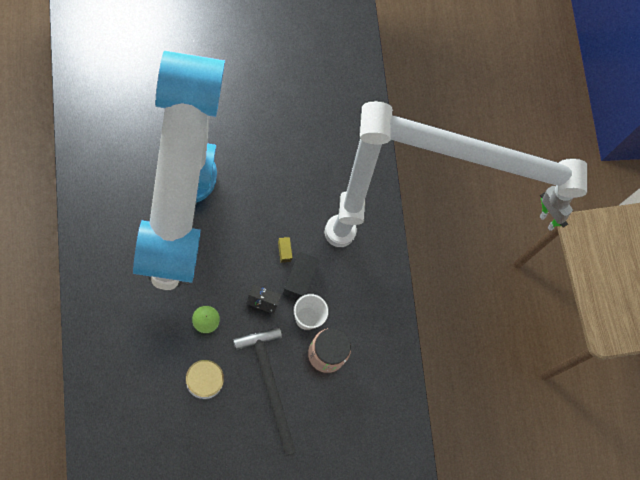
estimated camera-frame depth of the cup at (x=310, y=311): 2.55 m.
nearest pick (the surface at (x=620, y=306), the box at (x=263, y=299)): The box at (x=263, y=299).
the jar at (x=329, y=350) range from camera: 2.43 m.
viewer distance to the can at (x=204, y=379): 2.44 m.
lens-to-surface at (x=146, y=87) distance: 2.66 m.
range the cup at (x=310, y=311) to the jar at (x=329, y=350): 0.15 m.
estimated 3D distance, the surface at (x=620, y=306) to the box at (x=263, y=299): 1.19 m.
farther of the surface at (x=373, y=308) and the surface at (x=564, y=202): The surface at (x=373, y=308).
